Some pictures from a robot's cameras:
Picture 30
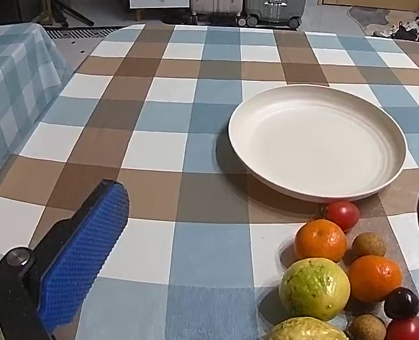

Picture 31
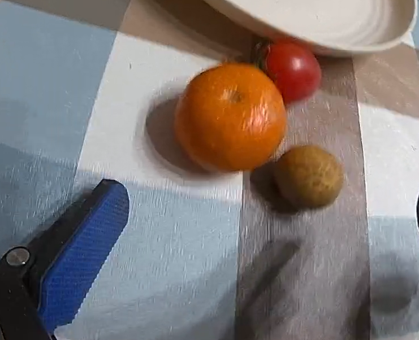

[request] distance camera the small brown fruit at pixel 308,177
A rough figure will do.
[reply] about 0.15 m
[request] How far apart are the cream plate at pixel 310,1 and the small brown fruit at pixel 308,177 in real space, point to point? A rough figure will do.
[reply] about 0.14 m
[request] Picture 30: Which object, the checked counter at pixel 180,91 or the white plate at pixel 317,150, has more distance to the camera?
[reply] the checked counter
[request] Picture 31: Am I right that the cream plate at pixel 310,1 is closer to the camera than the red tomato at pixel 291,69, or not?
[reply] no
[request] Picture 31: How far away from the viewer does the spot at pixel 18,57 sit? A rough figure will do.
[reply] about 0.15 m
